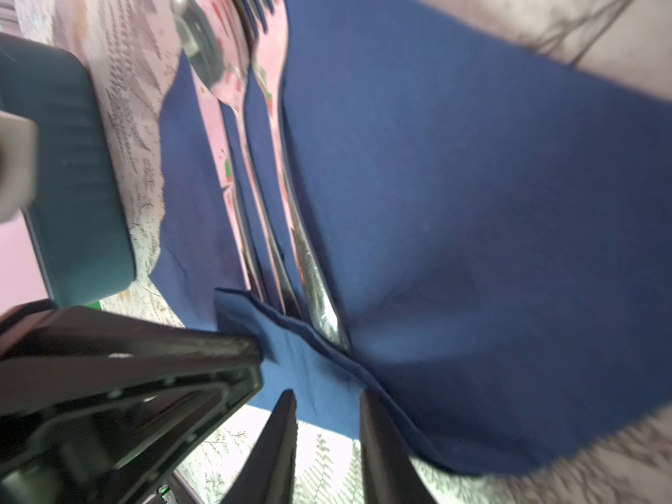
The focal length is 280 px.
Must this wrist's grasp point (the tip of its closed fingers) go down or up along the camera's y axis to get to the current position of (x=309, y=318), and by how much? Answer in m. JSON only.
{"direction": "up", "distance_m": 0.023}

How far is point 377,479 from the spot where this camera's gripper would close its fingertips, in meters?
0.032

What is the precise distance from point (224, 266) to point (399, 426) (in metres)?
0.111

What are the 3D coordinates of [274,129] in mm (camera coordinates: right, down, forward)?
(-22, -41, 98)

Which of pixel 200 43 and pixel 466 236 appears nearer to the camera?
pixel 466 236

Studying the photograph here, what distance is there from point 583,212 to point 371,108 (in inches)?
2.08

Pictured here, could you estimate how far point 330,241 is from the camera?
0.097 m

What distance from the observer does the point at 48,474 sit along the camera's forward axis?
86 millimetres

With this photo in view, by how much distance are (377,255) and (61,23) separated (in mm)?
427

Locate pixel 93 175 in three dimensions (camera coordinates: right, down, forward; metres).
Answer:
(-0.223, -0.066, 0.251)

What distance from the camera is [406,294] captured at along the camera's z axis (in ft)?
0.273

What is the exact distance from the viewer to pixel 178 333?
0.115 metres

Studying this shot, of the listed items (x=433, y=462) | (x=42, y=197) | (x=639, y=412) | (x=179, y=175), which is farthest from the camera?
(x=42, y=197)

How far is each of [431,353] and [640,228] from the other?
0.168ft

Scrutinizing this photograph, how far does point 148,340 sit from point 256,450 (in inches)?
2.71

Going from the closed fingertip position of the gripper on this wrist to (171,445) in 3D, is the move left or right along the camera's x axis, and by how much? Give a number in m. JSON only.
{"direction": "left", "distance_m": 0.057}

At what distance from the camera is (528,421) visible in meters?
0.070

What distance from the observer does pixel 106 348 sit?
105mm

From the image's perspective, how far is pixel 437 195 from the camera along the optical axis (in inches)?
2.82

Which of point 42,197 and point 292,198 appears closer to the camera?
point 292,198

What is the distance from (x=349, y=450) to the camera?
12.2 centimetres

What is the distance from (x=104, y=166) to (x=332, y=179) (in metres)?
0.280

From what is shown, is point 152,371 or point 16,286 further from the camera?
point 16,286

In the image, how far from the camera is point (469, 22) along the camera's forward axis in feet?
0.203

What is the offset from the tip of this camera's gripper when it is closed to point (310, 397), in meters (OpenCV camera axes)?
(-0.007, 0.010, 0.027)

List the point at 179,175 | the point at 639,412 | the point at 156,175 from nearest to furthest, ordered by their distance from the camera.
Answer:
the point at 639,412 → the point at 179,175 → the point at 156,175

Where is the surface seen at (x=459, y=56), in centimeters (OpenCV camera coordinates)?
(2.7, -4.0, 6.2)
